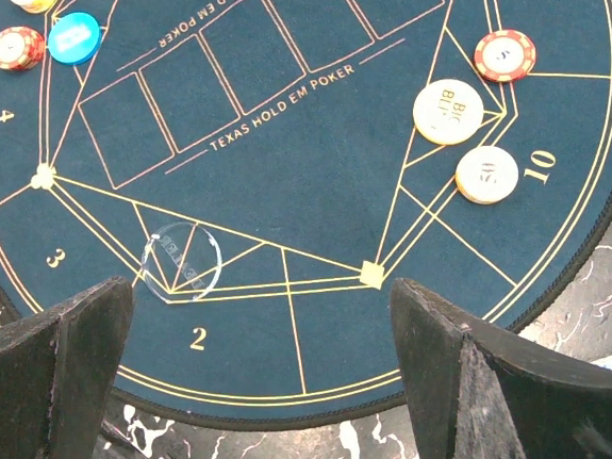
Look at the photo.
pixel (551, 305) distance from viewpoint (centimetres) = 32.8
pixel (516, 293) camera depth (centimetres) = 32.7
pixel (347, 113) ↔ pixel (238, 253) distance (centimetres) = 13.8
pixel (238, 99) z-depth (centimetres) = 37.7
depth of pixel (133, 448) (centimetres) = 35.0
